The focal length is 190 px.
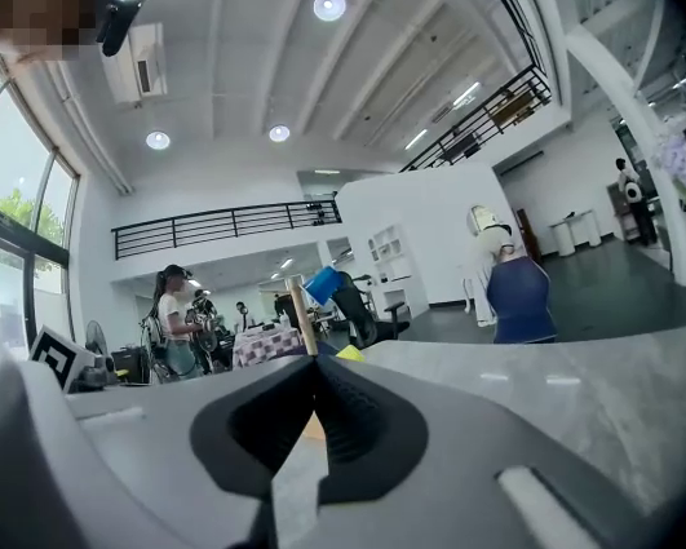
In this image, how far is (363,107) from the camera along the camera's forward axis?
5.176m

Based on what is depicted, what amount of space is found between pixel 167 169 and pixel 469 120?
808.1cm

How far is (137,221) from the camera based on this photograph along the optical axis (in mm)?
3192

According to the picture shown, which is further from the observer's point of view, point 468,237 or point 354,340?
point 468,237

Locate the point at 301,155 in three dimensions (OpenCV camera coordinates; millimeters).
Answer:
(-1295, -3918, 5697)

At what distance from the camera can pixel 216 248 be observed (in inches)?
160.66

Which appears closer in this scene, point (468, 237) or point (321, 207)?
point (468, 237)

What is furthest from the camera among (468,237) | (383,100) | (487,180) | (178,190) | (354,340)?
(383,100)

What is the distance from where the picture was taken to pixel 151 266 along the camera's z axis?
3273mm

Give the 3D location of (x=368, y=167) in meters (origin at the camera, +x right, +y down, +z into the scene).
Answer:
(1.066, -4.091, 6.936)

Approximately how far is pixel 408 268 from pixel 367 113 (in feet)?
18.055

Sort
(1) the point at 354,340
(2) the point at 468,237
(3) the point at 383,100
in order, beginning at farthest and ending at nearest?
1. (3) the point at 383,100
2. (2) the point at 468,237
3. (1) the point at 354,340

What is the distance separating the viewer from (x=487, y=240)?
2651mm

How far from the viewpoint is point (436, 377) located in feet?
1.488

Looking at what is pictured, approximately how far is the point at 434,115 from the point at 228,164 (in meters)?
7.353

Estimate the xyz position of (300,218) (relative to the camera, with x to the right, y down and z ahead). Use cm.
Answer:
(-120.1, -158.7, 535.0)

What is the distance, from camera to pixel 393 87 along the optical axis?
4.524 metres

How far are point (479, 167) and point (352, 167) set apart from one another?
4.941 metres

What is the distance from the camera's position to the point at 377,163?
7193 mm

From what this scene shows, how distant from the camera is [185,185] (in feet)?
12.786

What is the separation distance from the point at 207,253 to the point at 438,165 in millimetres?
6293

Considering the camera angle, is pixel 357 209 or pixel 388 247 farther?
pixel 357 209

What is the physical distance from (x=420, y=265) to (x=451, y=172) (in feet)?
6.023
